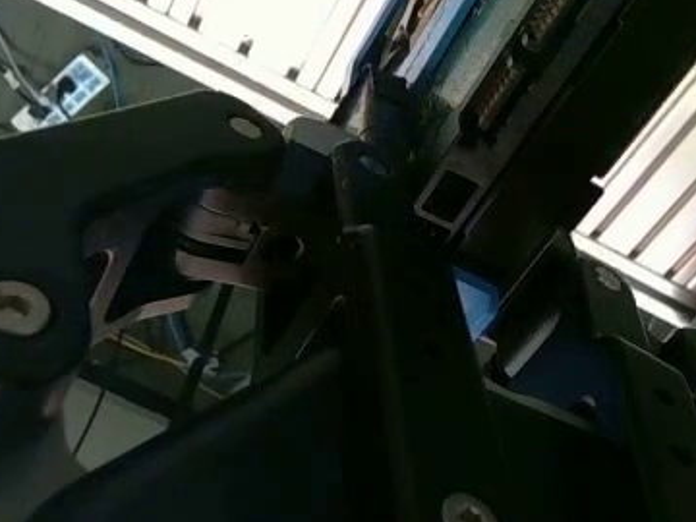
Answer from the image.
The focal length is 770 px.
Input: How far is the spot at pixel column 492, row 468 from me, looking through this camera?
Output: Roughly 7.3cm
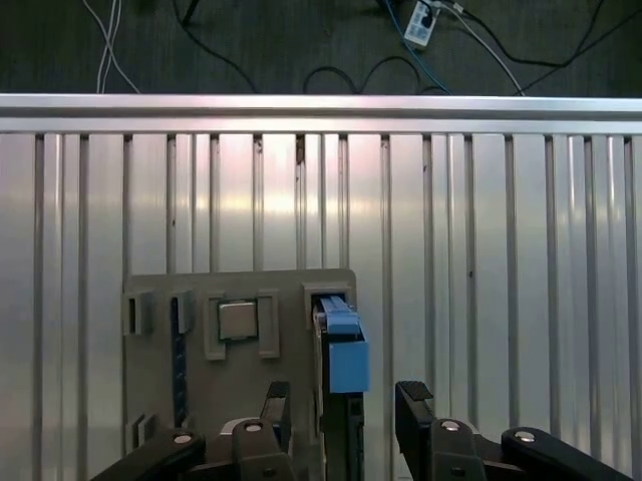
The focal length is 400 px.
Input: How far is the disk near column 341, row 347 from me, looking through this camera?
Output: Roughly 20.7cm
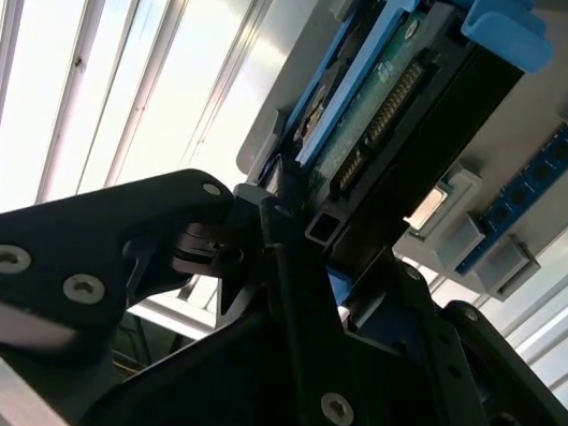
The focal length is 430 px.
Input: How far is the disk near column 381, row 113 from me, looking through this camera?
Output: Roughly 10.7cm
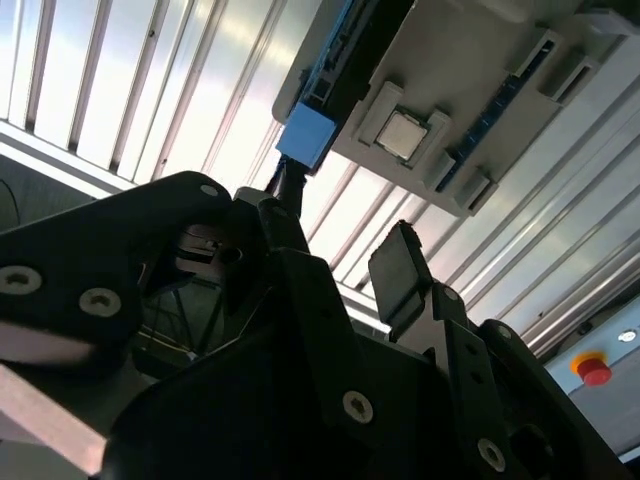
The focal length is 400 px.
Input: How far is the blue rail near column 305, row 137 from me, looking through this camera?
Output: Roughly 19.3cm
